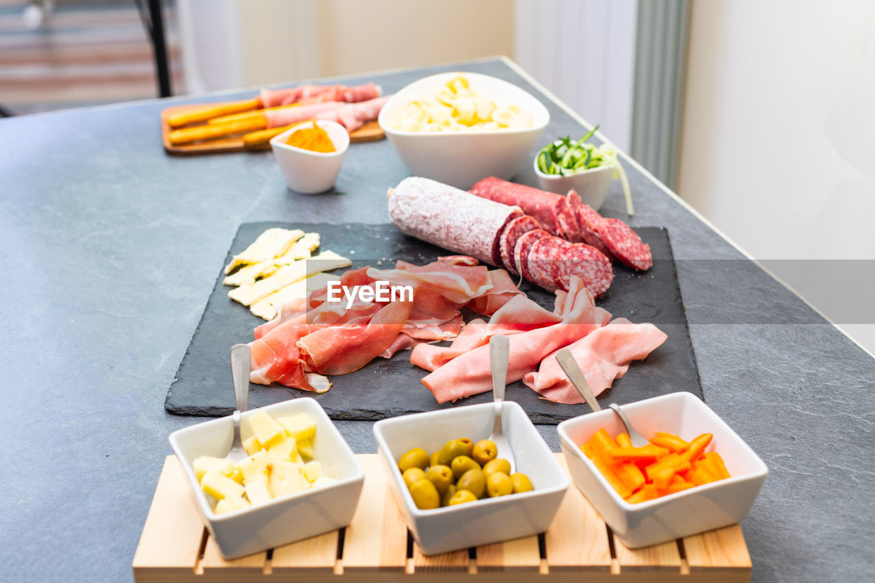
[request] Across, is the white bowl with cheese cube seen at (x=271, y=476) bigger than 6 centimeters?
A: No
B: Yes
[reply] B
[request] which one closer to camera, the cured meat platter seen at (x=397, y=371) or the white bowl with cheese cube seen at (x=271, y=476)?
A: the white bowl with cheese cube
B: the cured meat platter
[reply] A
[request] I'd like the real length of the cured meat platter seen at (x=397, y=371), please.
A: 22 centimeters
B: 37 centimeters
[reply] B
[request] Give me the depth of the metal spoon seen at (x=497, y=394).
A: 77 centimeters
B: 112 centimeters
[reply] A
